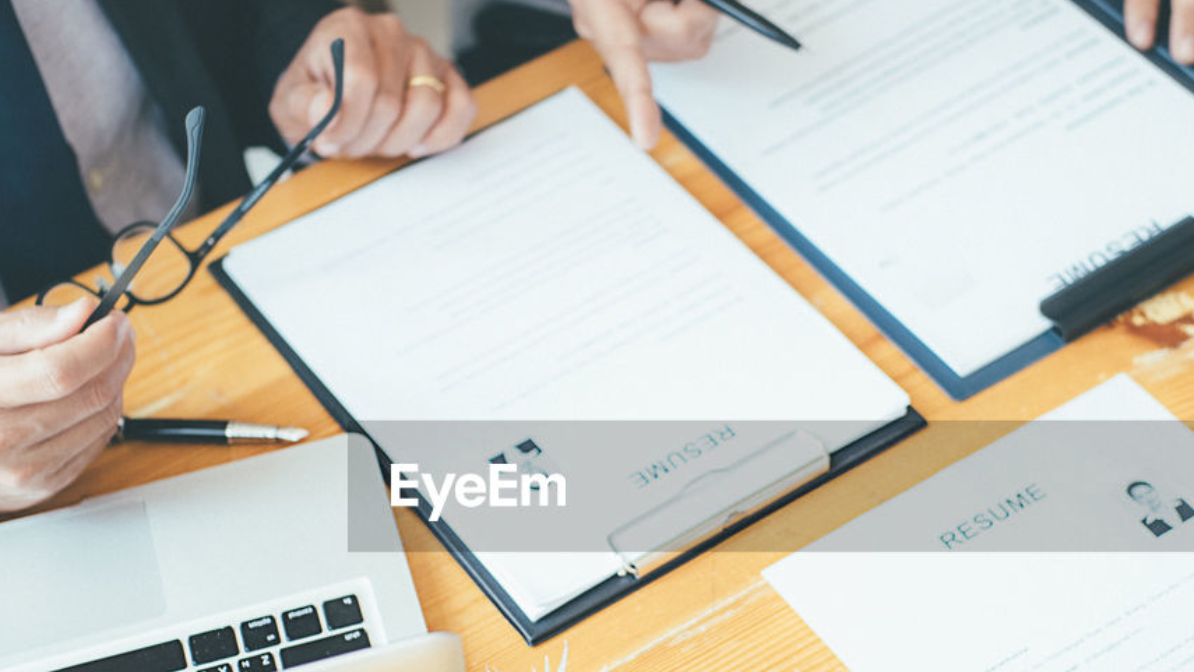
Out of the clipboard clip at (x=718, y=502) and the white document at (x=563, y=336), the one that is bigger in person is the white document.
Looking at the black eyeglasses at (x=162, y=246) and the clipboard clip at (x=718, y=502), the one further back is the black eyeglasses.
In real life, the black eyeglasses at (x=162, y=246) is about 6.8 inches long.
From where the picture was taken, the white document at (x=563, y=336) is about 36.0 inches away.
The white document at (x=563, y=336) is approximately 8.5 inches in width.
